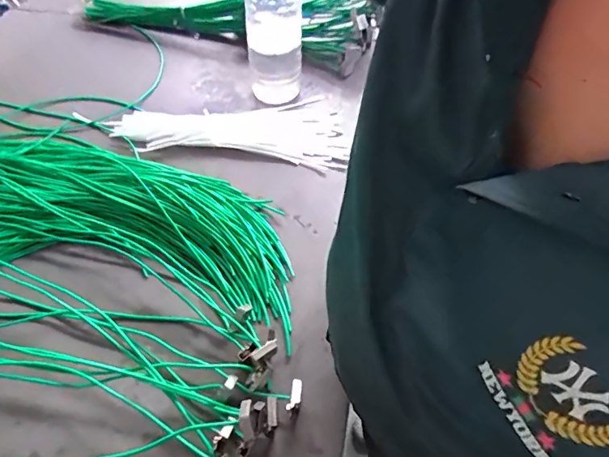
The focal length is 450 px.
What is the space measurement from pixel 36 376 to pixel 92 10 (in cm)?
84.7

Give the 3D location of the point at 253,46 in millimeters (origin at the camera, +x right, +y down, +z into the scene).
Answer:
(-90, -317, 787)

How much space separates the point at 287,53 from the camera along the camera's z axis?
30.99 inches

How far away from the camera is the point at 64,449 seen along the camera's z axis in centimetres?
51.5

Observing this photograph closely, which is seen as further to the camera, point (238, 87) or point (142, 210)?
point (238, 87)

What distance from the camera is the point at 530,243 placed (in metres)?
0.200

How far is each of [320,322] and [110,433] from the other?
0.947ft

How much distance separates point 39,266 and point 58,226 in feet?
0.223

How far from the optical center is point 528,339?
207mm

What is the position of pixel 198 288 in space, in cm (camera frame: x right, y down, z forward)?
(-14.9, 8.5, 63.0)

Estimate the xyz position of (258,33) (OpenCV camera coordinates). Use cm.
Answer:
(-7.9, -33.3, 77.3)

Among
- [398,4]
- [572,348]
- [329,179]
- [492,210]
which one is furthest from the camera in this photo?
[329,179]

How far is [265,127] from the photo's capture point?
2.729 feet

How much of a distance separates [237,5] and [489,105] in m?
0.903

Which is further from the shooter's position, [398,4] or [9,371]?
[9,371]

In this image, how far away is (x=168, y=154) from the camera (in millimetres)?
784

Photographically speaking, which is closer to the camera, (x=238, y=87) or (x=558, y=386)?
(x=558, y=386)

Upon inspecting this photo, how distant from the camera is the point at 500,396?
22.5cm

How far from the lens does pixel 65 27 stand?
1177 mm

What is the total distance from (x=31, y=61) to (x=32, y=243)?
0.710 metres

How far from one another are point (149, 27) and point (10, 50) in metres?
0.390

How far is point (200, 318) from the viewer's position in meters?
0.606

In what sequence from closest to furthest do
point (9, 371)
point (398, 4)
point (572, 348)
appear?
point (572, 348), point (398, 4), point (9, 371)
